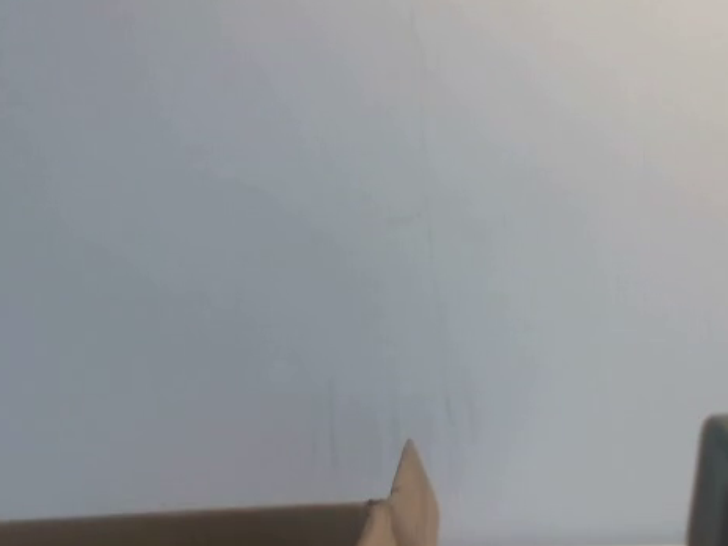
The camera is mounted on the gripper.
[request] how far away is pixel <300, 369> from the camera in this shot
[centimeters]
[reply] 78
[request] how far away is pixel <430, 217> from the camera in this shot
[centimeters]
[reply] 74
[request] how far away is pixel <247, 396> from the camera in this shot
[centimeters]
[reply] 79
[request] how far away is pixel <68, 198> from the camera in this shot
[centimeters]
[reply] 78
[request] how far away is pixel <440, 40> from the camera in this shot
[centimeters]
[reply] 72
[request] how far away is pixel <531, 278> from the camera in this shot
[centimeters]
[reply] 74
